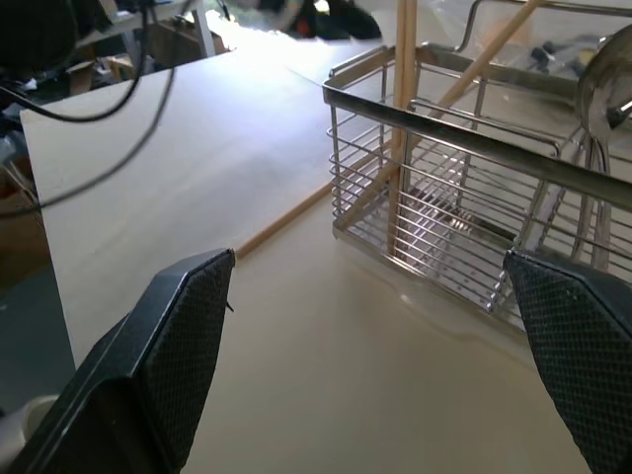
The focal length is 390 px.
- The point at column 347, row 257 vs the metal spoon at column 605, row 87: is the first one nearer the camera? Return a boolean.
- false
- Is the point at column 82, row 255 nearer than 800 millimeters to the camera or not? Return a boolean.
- true
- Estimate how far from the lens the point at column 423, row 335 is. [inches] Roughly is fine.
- 11 inches
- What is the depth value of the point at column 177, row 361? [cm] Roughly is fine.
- 7 centimeters
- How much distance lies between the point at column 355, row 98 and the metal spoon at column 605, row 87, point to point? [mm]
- 119 millimeters
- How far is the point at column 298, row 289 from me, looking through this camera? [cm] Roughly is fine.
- 30 centimeters
